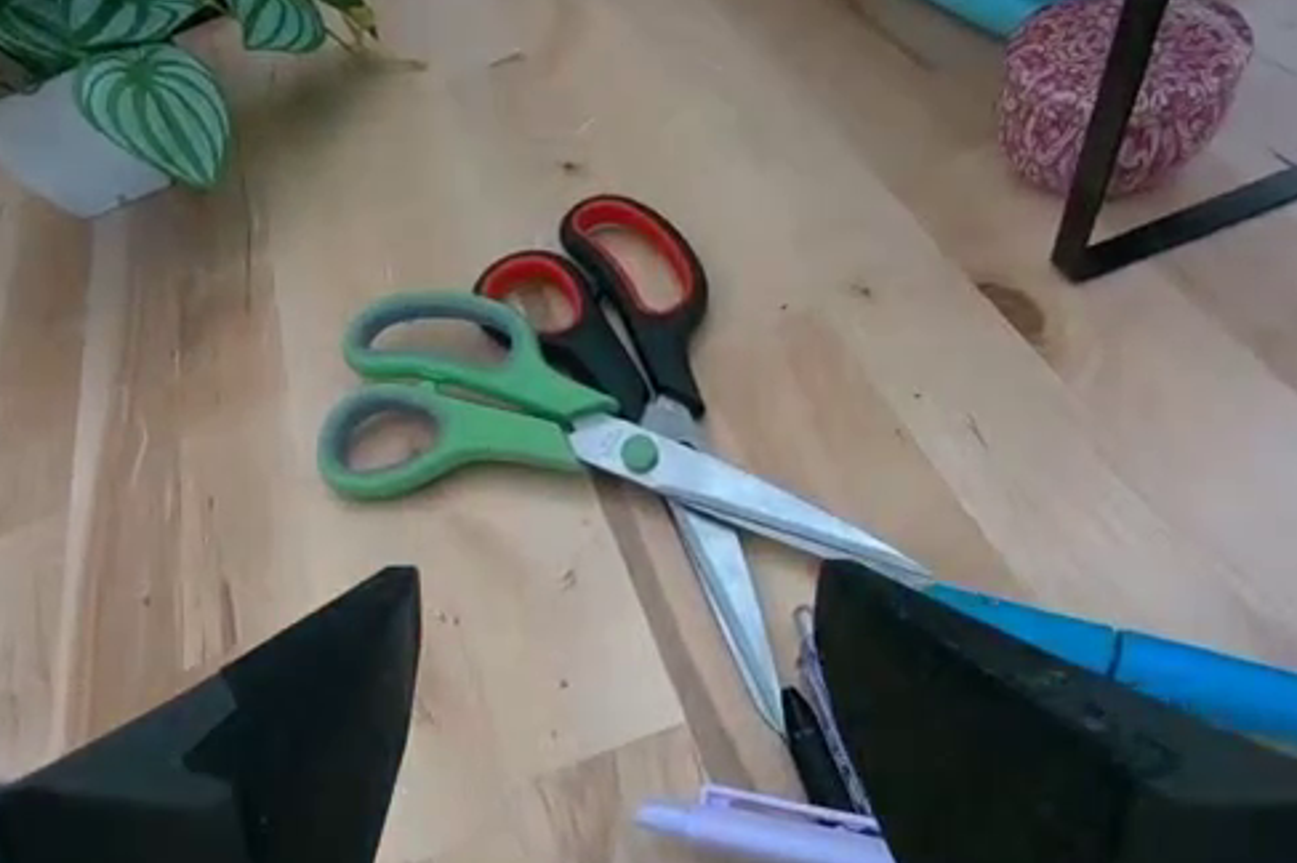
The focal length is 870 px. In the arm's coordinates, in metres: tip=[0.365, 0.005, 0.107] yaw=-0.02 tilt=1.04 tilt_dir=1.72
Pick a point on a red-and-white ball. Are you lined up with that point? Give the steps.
Red-and-white ball: pixel (1189, 97)
Going straight down, the gripper lands at: (716, 819)
Offset right in the picture ≈ 0.156 m
Offset up in the picture ≈ 0.171 m
Picture right, in the arm's axes = (cos(yaw), sin(yaw)) = (cos(-0.02), sin(-0.02)) = (1.000, -0.020)
Picture up, in the arm's axes = (-sin(yaw), cos(yaw)) = (0.020, 1.000)
Move = offset right × picture right + offset up × picture up = 0.156 × (1.000, -0.020) + 0.171 × (0.020, 1.000) = (0.159, 0.168) m
Target = tip + move = (0.365, 0.005) + (0.159, 0.168) = (0.524, 0.173) m
Distance to move = √(0.159² + 0.168²) = 0.231 m
Lined up (within 0.02 m)? 0.231 ≥ 0.02, so no
